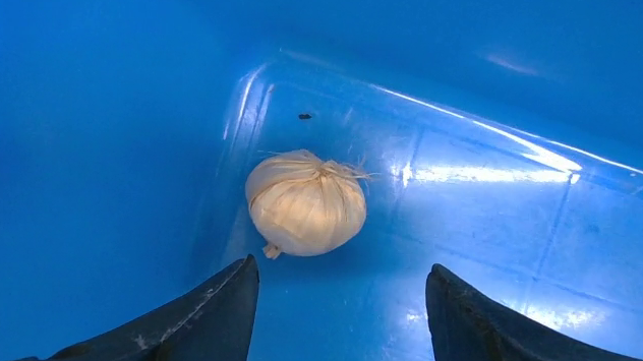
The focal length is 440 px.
To be level with the garlic bulb, the gripper must still advance 3cm.
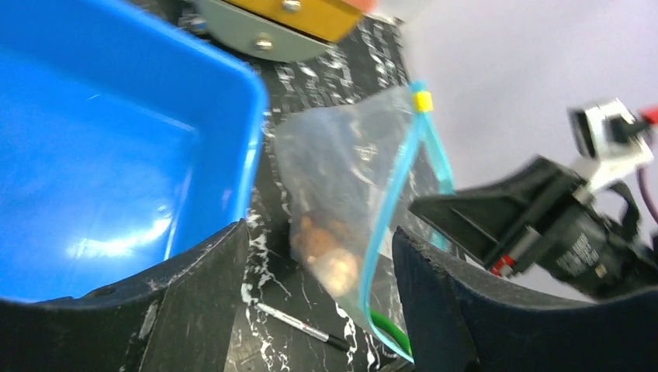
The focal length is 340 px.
To be level with the blue tray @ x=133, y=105, the gripper must still advance 26cm.
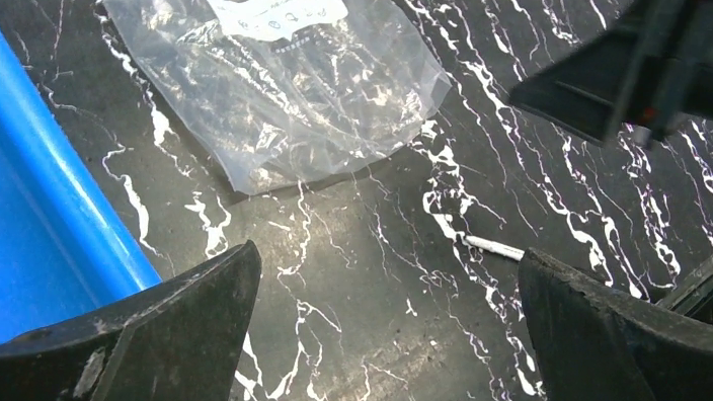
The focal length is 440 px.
To be level with the blue tray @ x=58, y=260, the gripper must still advance 7cm.
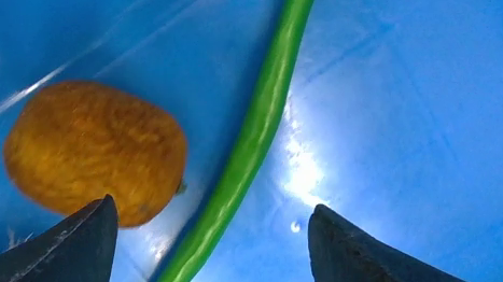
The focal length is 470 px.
To be level with the blue tray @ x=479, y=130, the gripper must still advance 6cm.
